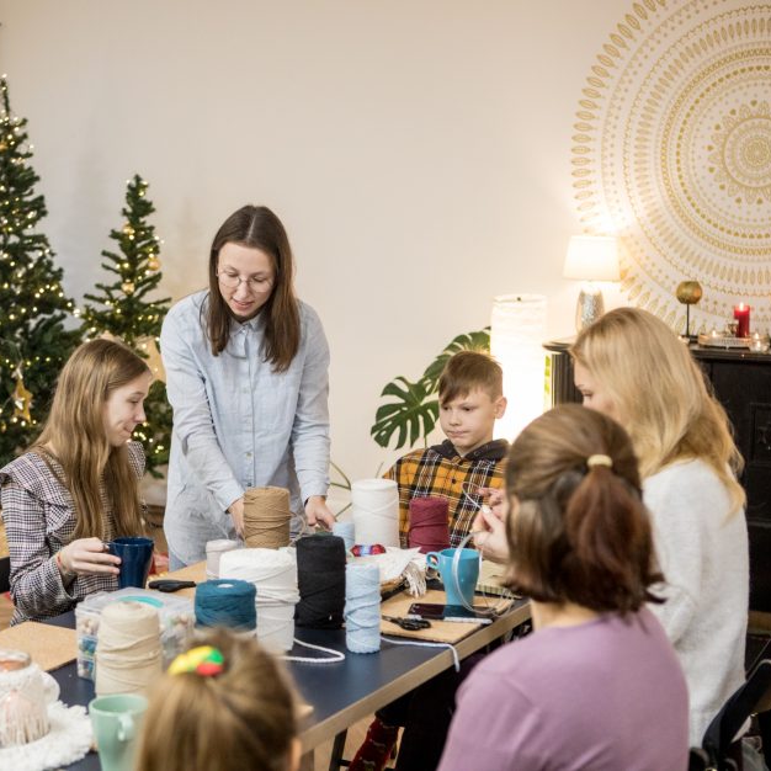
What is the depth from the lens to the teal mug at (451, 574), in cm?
240.2
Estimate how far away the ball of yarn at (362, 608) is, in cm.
216.0
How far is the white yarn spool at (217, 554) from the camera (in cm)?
254.3
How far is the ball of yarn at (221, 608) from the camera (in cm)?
207.8
